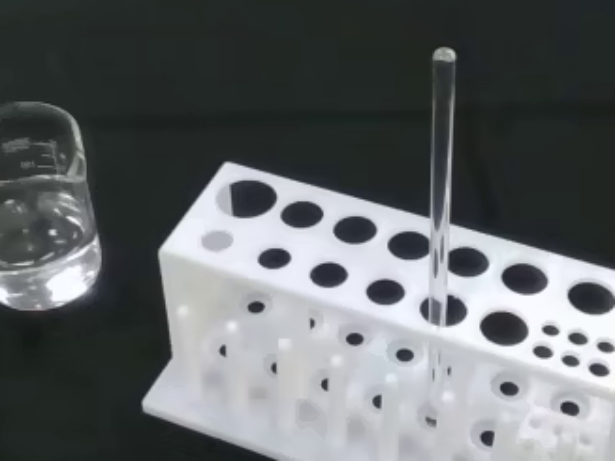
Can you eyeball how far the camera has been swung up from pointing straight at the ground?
45°
